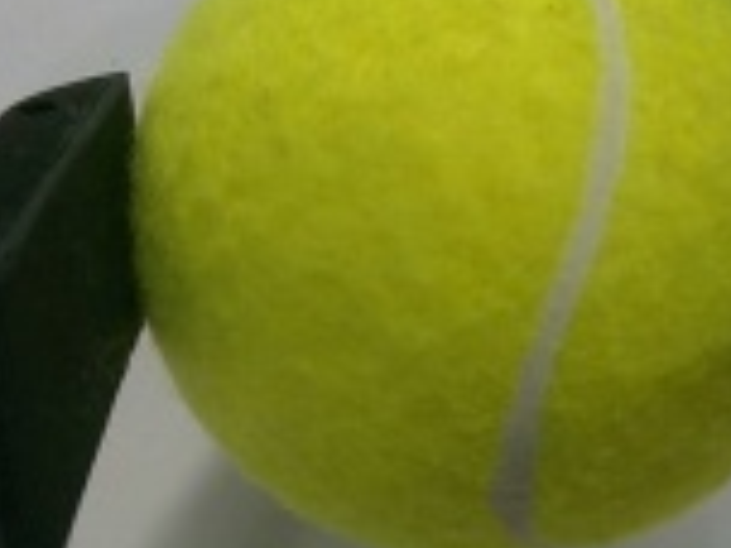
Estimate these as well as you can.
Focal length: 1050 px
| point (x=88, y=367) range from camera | 3.5 inches. |
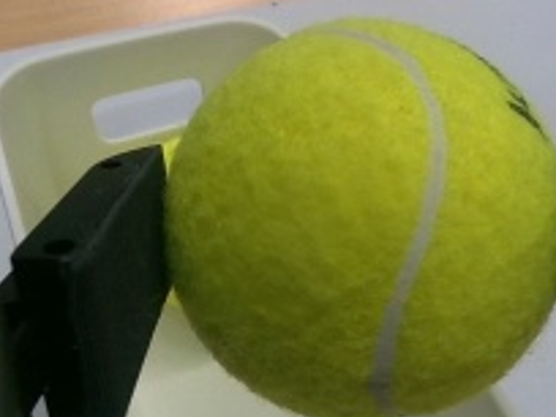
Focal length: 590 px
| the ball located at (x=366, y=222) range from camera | 2.6 inches. |
